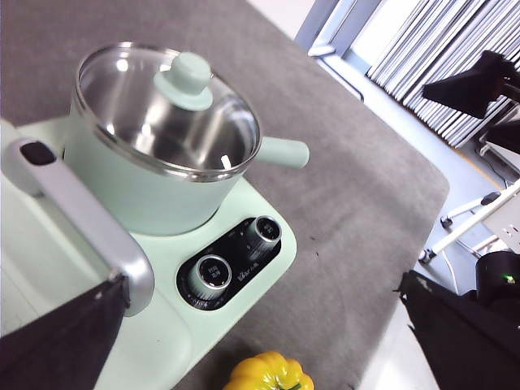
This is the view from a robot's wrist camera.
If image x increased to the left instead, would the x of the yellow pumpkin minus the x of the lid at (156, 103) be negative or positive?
Negative.

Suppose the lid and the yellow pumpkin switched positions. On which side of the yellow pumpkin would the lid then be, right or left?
Right.

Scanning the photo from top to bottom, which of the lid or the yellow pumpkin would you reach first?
The lid.

